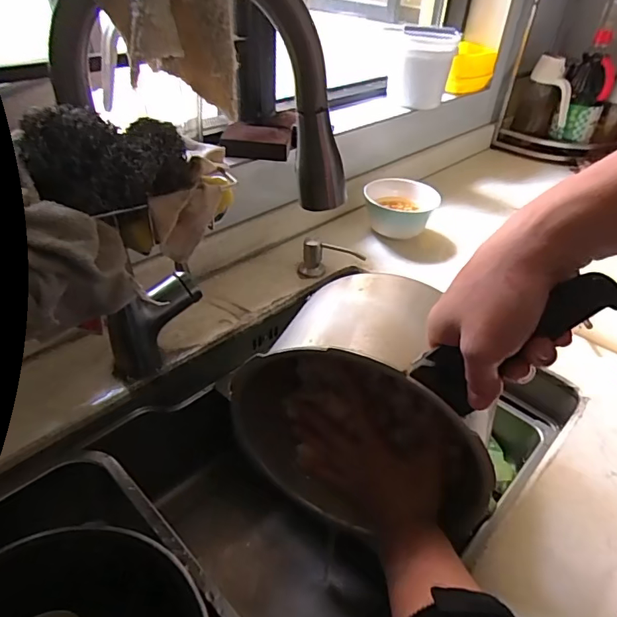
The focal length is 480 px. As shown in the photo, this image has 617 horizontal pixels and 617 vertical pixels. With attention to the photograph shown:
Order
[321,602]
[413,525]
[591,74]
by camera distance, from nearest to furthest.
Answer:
[413,525]
[321,602]
[591,74]

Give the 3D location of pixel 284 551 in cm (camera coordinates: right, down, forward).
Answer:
(-3.1, 30.8, 60.8)

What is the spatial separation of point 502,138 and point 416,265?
2.125 ft

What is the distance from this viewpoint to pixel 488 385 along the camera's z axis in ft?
1.030

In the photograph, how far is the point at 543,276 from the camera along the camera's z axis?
0.274 metres

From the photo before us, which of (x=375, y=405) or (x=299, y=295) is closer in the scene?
(x=375, y=405)

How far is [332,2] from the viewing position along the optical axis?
2.193 metres

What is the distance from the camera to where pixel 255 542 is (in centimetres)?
61.3

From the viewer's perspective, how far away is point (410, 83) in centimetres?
91.0

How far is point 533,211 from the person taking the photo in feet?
0.892

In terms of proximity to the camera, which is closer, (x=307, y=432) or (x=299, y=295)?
(x=307, y=432)

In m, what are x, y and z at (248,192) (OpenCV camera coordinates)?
(-0.119, -0.229, 0.949)

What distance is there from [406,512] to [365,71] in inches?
94.56

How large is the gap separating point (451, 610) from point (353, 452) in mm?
233

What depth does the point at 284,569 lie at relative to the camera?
594 millimetres

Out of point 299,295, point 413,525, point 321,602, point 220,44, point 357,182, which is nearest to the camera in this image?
point 220,44

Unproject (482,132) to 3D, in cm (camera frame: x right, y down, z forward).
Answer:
(43.8, -44.1, 120.4)

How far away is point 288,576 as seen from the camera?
0.587 metres

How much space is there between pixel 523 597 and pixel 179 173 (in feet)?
1.394

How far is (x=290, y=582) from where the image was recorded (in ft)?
1.910

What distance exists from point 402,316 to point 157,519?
0.991 ft

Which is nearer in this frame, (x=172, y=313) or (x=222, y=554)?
(x=172, y=313)

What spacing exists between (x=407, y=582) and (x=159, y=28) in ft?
1.343
